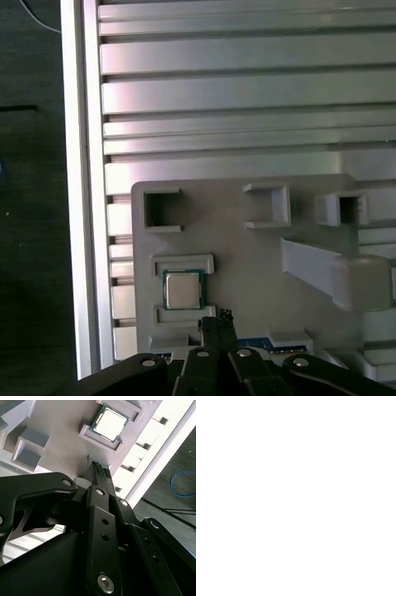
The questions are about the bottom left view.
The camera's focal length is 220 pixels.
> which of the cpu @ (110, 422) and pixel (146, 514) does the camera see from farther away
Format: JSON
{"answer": "pixel (146, 514)"}
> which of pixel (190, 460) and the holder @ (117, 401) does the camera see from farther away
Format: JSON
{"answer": "pixel (190, 460)"}
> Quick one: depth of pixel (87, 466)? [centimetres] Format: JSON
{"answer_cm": 31.9}
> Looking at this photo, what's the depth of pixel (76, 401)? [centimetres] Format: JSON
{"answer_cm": 26.9}
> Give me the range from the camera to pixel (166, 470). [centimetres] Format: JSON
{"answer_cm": 130.5}
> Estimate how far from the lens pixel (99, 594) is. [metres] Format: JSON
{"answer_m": 0.063}
